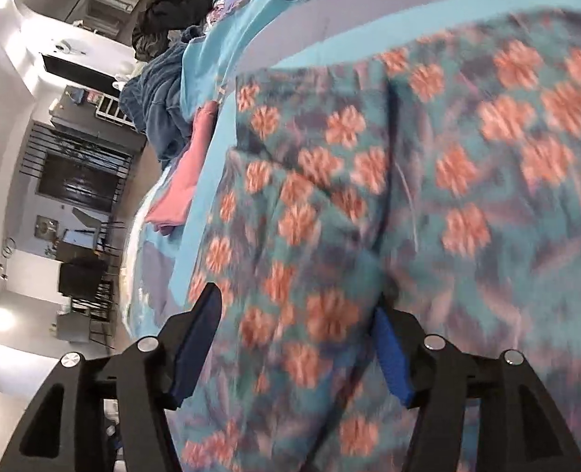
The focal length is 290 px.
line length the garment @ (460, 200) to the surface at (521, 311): 50 mm
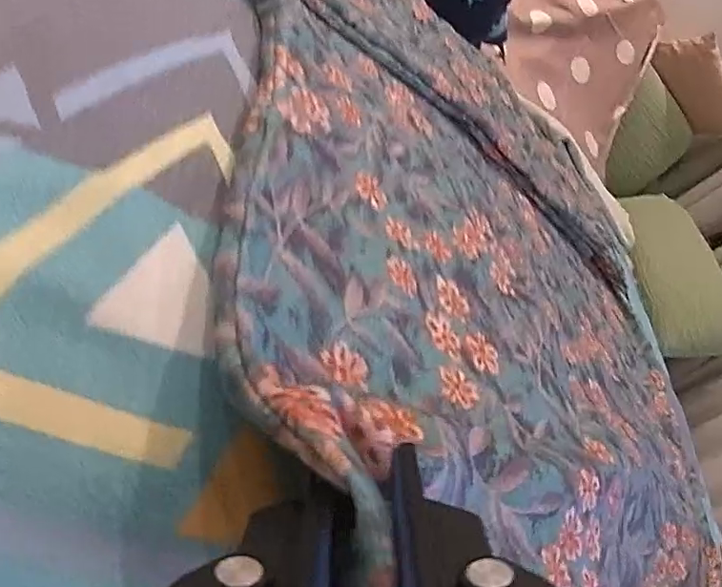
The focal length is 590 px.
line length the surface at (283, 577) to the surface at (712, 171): 2013 mm
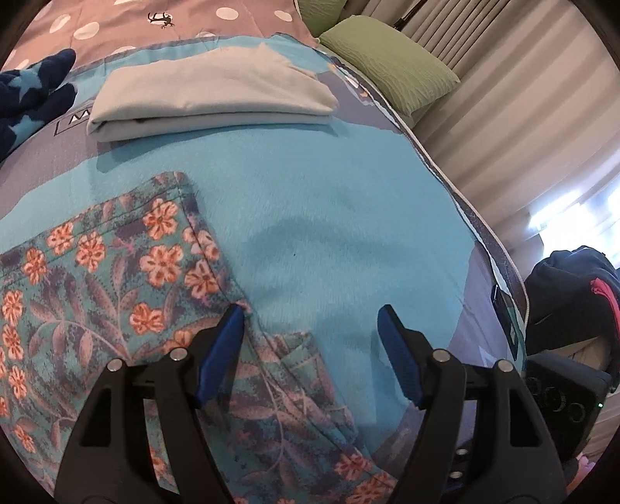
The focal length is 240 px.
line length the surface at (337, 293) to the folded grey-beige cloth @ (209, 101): 156 mm
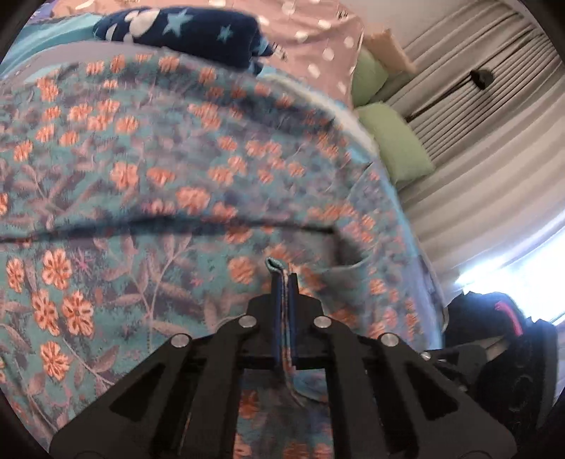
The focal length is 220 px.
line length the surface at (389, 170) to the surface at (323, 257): 986 mm
